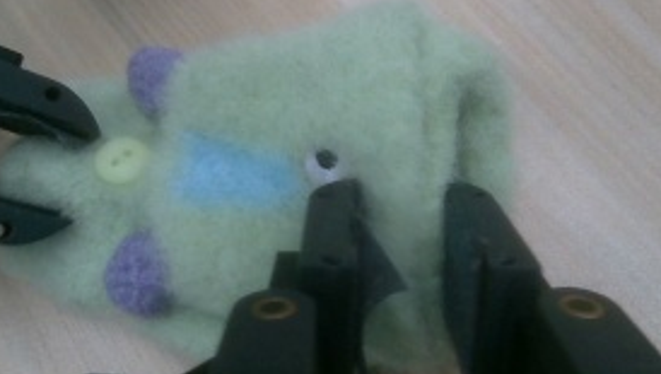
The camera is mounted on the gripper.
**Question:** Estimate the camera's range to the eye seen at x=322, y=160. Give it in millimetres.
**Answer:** Depth: 91 mm.

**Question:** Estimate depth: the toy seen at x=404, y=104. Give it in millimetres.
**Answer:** Depth: 84 mm.

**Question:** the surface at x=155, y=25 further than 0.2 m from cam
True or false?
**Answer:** False

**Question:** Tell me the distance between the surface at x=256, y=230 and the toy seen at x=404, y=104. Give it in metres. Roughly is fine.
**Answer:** roughly 0.03 m

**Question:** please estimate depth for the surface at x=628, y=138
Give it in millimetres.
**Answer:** 114 mm from the camera.

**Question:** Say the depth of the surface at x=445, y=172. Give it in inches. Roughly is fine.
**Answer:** It's roughly 3 in from the lens.

